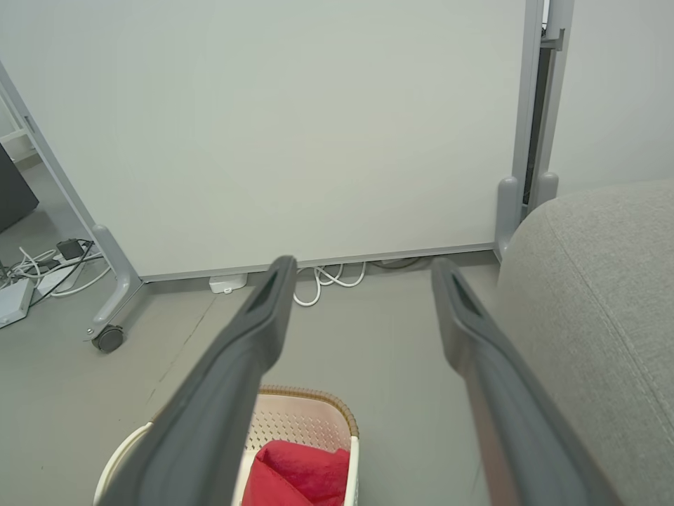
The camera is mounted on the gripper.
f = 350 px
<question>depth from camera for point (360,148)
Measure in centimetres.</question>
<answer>I'd say 68.3 cm.</answer>
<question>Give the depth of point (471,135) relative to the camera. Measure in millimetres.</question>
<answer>Roughly 641 mm from the viewpoint.</answer>
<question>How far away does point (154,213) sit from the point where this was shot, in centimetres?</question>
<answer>Maybe 82.9 cm.</answer>
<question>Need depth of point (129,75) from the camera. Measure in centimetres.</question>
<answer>It's roughly 65.3 cm from the lens.</answer>
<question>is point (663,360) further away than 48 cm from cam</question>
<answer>nope</answer>
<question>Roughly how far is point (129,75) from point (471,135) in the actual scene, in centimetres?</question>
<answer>Just about 65.1 cm.</answer>
